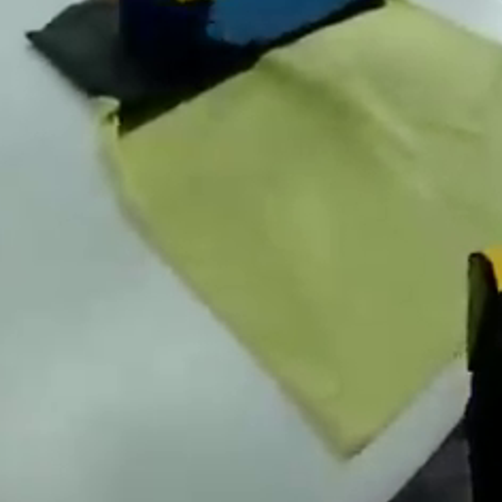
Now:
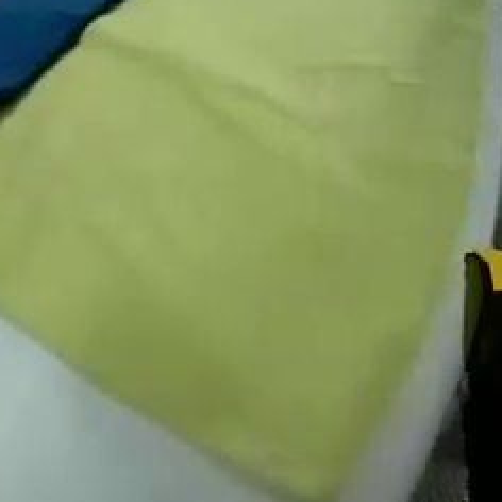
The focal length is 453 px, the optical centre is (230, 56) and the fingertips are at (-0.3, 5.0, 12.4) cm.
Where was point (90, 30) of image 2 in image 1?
[266, 57]
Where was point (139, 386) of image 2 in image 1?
[248, 322]
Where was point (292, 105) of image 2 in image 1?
[413, 150]
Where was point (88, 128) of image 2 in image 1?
[255, 130]
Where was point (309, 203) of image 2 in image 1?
[410, 225]
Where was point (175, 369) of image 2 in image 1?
[282, 317]
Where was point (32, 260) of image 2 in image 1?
[193, 216]
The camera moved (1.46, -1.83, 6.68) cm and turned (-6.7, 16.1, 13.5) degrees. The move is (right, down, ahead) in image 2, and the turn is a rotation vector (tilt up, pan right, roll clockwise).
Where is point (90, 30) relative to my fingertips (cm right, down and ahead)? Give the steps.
Same point in image 1: (266, 57)
Lens distortion: too large to triangulate
Estimated depth ~ 28.7 cm
Right of the camera ~ -9.2 cm
Down from the camera ~ -1.7 cm
Offset = (right, down, depth) - fingertips = (-9.2, -1.7, 28.7) - (-0.3, 5.0, 12.4) = (-8.9, -6.7, 16.3) cm
Between the fingers? no
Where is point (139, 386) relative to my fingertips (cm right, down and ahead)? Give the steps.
Same point in image 1: (248, 322)
Lens distortion: too large to triangulate
Estimated depth ~ 13.1 cm
Right of the camera ~ -3.3 cm
Down from the camera ~ 12.1 cm
Offset = (right, down, depth) - fingertips = (-3.3, 12.1, 13.1) - (-0.3, 5.0, 12.4) = (-3.0, 7.1, 0.7) cm
Between the fingers? no
